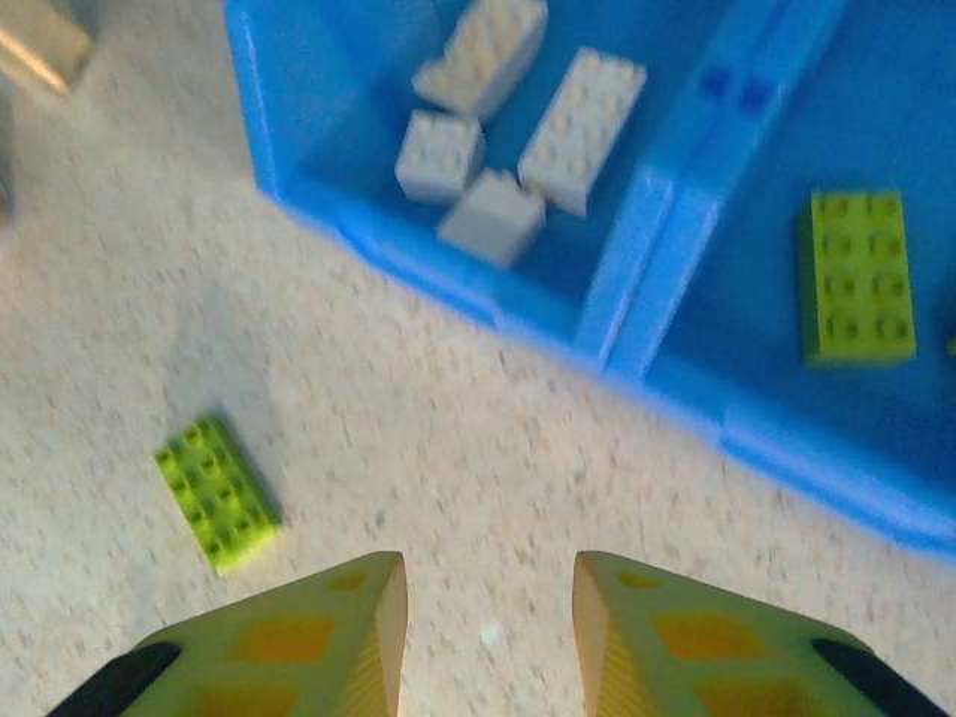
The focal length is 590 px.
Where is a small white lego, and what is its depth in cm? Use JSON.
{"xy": [442, 148], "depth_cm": 25.5}
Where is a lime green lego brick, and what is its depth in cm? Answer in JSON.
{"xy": [230, 516], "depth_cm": 24.8}
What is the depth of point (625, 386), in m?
0.196
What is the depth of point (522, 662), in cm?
22.4
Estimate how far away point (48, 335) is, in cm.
30.0
